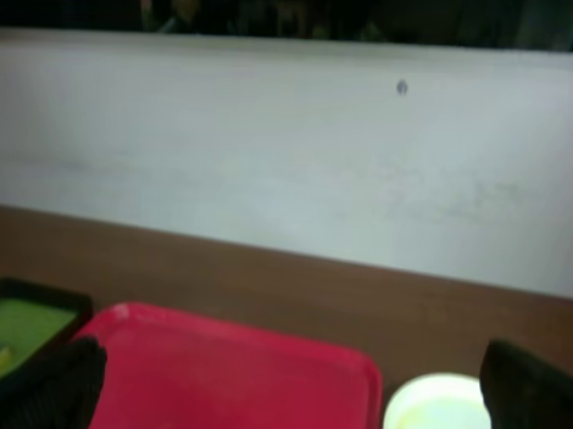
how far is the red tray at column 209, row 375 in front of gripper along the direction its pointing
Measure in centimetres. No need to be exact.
Around 29 centimetres
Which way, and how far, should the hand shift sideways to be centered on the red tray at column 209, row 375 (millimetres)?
Left: 104 millimetres
